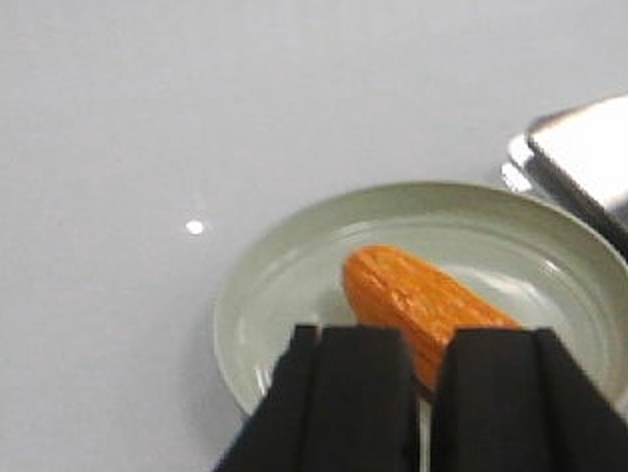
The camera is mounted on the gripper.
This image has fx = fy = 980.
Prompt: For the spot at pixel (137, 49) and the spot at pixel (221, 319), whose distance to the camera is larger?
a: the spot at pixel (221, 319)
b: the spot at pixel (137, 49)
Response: b

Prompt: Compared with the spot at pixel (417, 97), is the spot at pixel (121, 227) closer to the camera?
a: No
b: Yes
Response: b

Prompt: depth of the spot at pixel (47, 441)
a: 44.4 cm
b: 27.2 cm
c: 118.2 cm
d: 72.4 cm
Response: a

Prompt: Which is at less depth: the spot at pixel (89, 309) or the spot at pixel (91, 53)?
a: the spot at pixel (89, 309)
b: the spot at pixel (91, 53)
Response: a

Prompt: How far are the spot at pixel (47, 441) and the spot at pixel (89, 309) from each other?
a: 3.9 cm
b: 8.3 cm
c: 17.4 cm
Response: b

